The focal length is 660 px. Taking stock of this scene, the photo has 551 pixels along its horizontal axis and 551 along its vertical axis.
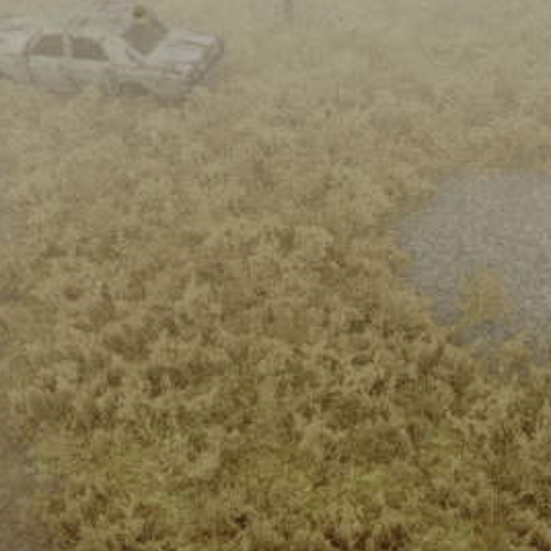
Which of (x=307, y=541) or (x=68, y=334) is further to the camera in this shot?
(x=68, y=334)

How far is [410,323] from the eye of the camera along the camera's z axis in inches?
280

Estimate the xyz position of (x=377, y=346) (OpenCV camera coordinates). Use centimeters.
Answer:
(110, 71, 696)

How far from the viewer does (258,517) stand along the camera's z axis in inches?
222

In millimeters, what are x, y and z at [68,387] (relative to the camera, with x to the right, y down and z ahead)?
(-2001, 1057, 7048)

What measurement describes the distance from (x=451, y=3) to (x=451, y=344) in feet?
28.2

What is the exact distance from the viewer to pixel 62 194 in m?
9.47

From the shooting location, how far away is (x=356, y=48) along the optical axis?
12.2 metres

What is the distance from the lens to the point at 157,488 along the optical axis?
6.47 meters

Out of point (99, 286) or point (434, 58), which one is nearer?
point (99, 286)

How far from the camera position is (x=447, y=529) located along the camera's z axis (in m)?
5.87

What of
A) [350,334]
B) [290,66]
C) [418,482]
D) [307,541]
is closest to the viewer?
[307,541]

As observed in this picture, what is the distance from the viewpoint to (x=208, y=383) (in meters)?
6.69

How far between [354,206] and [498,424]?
3227 mm

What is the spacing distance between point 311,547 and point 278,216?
4132mm

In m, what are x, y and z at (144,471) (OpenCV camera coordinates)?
(-1.15, 1.76, 6.54)

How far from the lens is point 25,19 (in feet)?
40.8

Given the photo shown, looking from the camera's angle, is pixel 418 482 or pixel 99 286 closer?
pixel 418 482

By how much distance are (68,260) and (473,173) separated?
5636 mm

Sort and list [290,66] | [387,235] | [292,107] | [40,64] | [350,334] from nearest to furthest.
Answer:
1. [350,334]
2. [387,235]
3. [292,107]
4. [40,64]
5. [290,66]

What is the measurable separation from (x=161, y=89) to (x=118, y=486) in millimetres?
6777

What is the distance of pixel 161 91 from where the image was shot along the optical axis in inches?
433

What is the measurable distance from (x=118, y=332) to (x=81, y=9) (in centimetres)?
670
